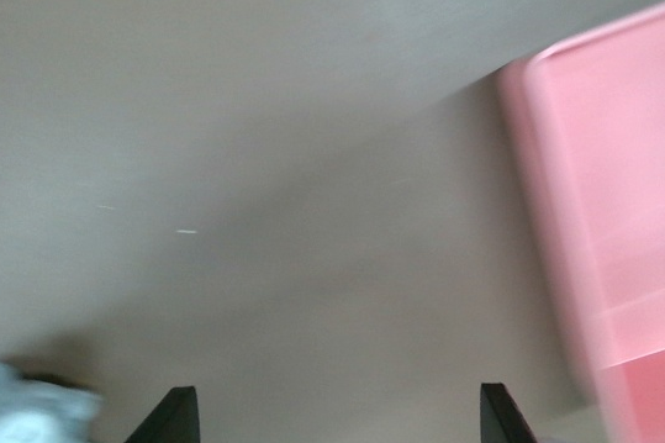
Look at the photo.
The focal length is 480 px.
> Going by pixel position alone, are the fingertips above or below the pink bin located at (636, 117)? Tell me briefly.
In the picture, the fingertips are below the pink bin located at (636, 117).
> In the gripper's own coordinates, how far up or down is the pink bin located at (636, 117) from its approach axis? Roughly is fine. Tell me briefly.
It's 11 cm up in the gripper's frame.
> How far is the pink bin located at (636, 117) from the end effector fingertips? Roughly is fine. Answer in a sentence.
The pink bin located at (636, 117) lies roughly 35 cm from the fingertips.
